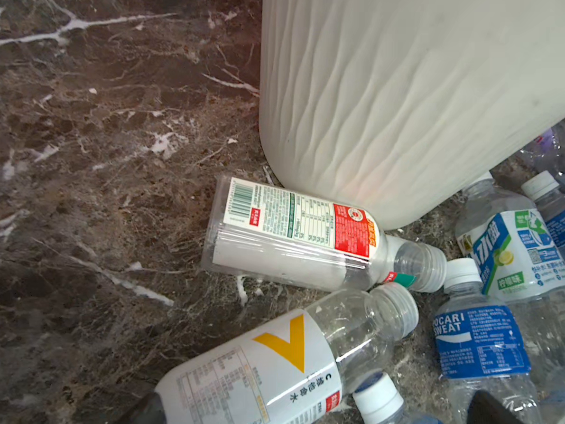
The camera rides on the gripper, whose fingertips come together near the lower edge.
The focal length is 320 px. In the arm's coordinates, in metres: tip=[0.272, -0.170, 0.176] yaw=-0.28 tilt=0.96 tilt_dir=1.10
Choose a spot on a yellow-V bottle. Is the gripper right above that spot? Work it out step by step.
Yellow-V bottle: at (262, 384)
Spot straight below the gripper: (265, 405)
Offset right in the picture: about -0.003 m
Offset up in the picture: about 0.011 m
Picture right, in the arm's axes = (cos(yaw), sin(yaw)) = (cos(-0.28), sin(-0.28)) = (0.961, -0.276)
Picture up, in the arm's axes = (-sin(yaw), cos(yaw)) = (0.276, 0.961)
Move = offset right * picture right + offset up * picture up = -0.003 * (0.961, -0.276) + 0.011 * (0.276, 0.961) = (0.000, 0.011) m
Target = tip + move = (0.272, -0.170) + (0.000, 0.011) = (0.272, -0.159) m
Length of the move = sqrt(0.000^2 + 0.011^2) = 0.011 m
Lined up (within 0.02 m)? 0.011 < 0.02, so yes
